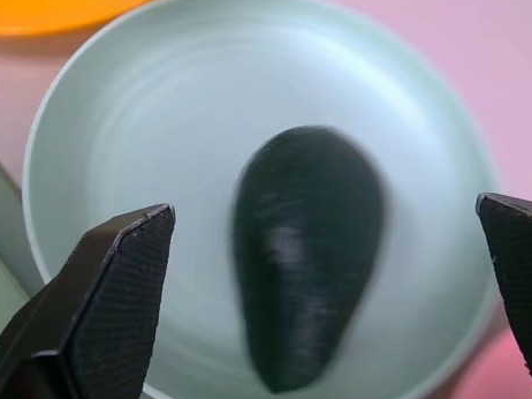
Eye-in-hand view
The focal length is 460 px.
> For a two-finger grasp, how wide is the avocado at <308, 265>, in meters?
My estimate is 0.048 meters.
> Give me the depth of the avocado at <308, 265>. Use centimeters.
About 14.0 centimeters from the camera.
